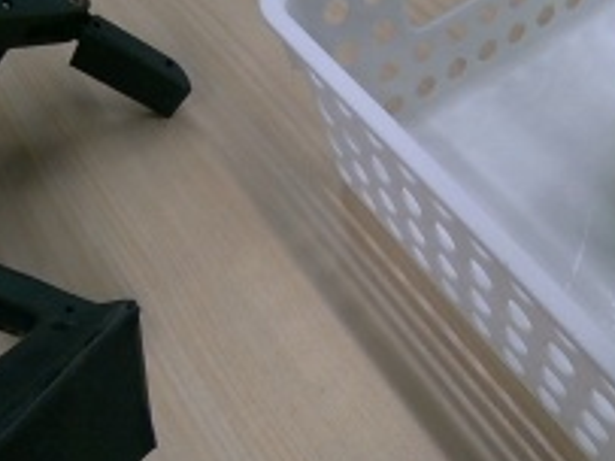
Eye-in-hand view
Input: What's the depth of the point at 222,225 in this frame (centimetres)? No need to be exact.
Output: The point at 222,225 sits 24 centimeters from the camera.
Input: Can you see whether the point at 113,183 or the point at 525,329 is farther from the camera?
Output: Checking the point at 113,183 against the point at 525,329, the farther from the camera turns out to be the point at 113,183.
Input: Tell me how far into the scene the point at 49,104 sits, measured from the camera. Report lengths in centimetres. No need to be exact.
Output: From the lens, the point at 49,104 is about 29 centimeters away.
